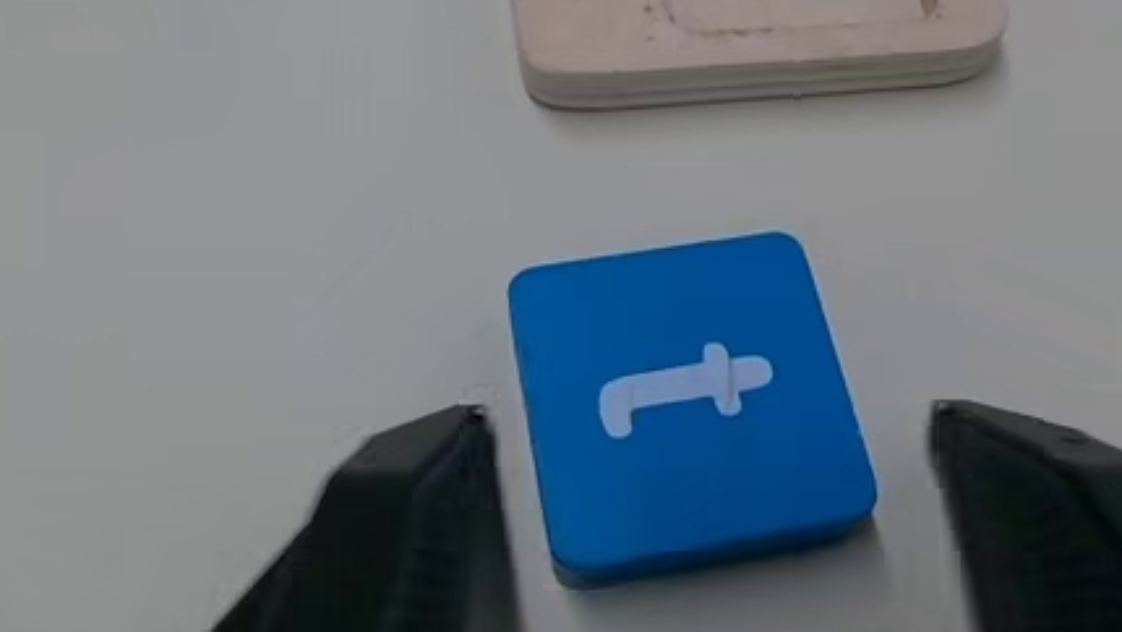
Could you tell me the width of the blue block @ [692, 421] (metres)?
0.031
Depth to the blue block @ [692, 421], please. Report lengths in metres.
0.099
